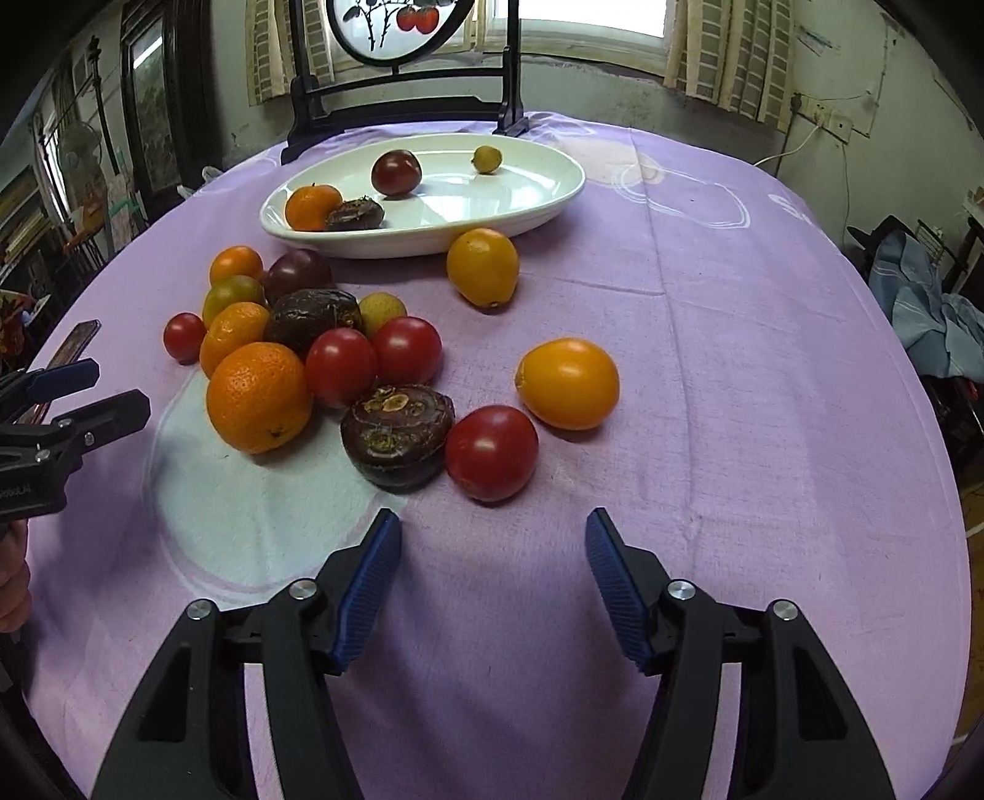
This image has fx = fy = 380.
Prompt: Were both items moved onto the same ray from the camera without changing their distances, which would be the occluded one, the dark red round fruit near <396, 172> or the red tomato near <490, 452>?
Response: The dark red round fruit

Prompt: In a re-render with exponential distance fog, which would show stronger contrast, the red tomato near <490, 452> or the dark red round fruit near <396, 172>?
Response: The red tomato

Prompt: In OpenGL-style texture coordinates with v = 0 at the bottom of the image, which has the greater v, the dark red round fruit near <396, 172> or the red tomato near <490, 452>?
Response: The dark red round fruit

